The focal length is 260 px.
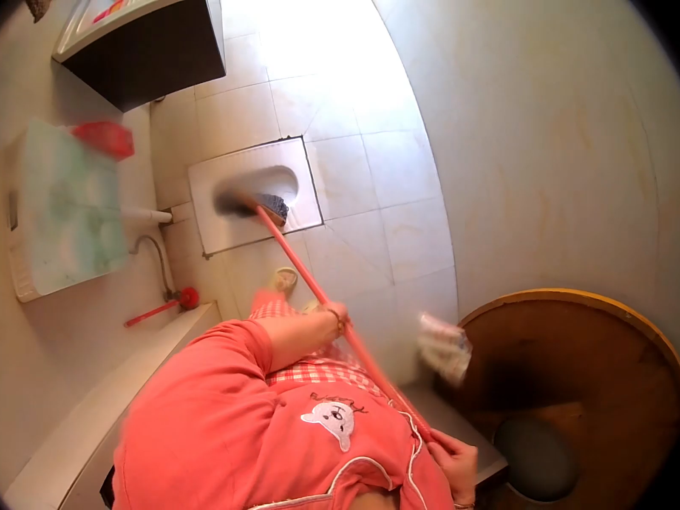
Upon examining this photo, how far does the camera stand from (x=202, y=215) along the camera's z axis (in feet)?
3.899

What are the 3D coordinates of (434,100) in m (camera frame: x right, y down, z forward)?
(0.536, -0.845, 1.196)

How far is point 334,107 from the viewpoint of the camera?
1233 mm

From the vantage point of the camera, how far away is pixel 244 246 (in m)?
1.281

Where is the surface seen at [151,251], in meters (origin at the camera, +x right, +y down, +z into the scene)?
(-0.803, -0.015, 0.915)

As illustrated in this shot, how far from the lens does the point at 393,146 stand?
132.6 centimetres

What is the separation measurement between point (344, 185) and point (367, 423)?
1181 millimetres

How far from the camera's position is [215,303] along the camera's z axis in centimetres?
120.6

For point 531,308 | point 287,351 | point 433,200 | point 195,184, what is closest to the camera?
point 287,351

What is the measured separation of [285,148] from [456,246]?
1.072 metres

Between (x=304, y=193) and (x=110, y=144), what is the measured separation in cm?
91.6

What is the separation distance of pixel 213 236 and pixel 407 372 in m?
1.386

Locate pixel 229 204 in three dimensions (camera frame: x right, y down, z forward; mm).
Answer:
(-552, -254, 1214)

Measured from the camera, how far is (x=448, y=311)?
1.497 m

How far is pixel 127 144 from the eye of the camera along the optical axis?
0.615 metres

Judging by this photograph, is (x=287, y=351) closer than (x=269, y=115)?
Yes

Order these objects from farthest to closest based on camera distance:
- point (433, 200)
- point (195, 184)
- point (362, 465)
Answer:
point (433, 200), point (195, 184), point (362, 465)

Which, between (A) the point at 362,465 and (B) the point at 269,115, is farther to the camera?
(B) the point at 269,115

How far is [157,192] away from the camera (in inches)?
43.37

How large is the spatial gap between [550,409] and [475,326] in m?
0.563

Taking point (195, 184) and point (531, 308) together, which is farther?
point (195, 184)

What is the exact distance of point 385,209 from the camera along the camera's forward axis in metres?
1.341

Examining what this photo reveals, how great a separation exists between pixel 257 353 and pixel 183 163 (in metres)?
1.235
